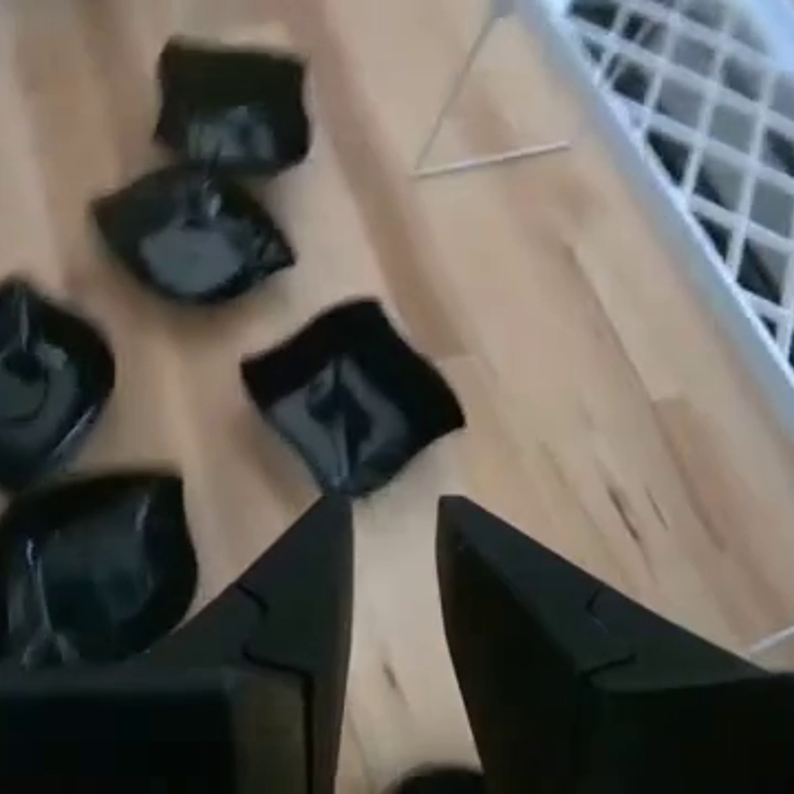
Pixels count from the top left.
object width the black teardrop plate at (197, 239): 78 mm
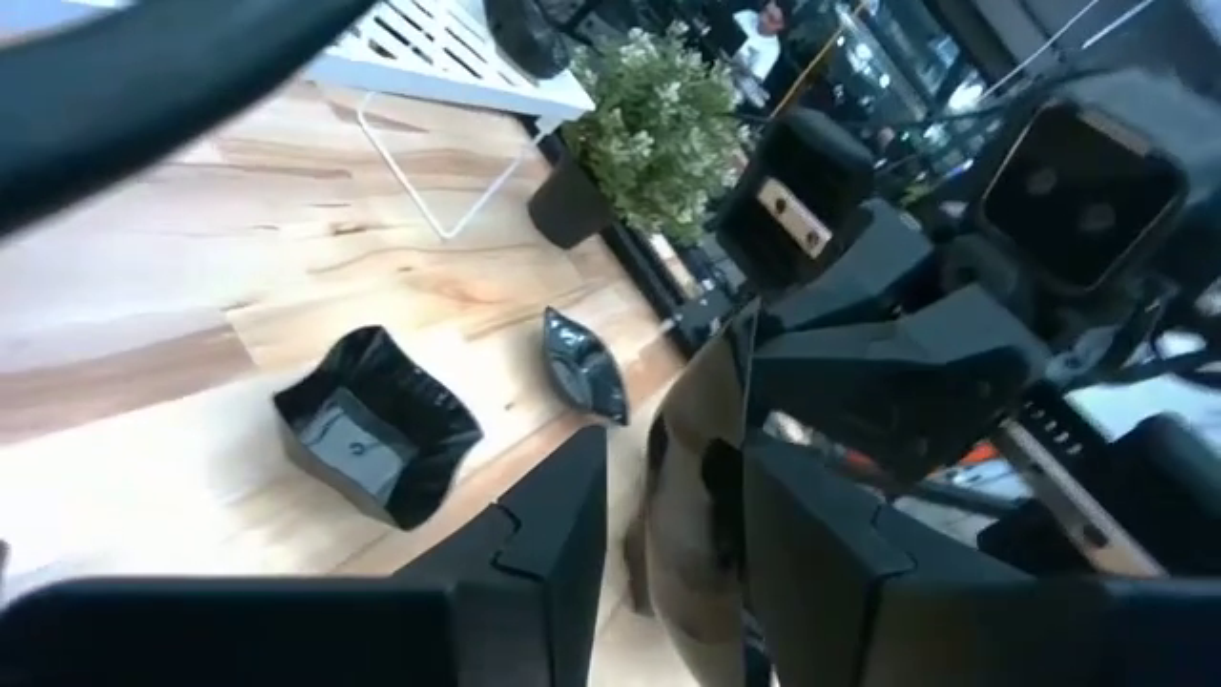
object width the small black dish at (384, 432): 89 mm
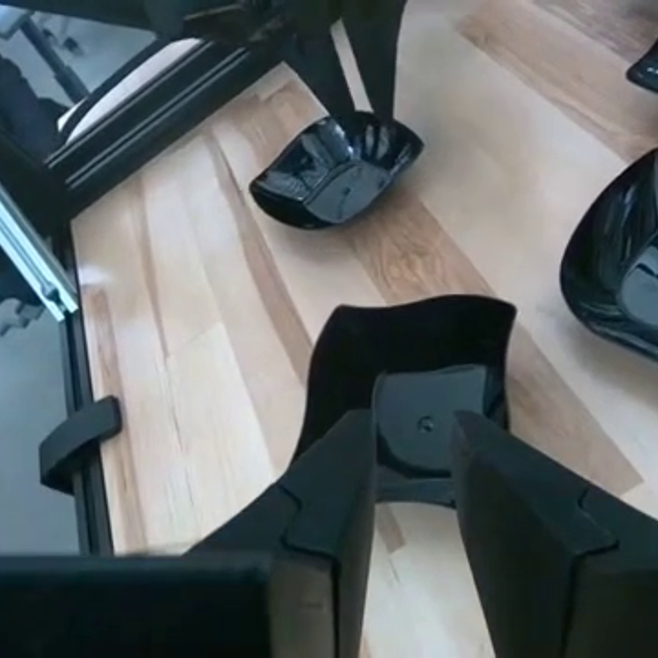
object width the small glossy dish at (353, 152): 76 mm
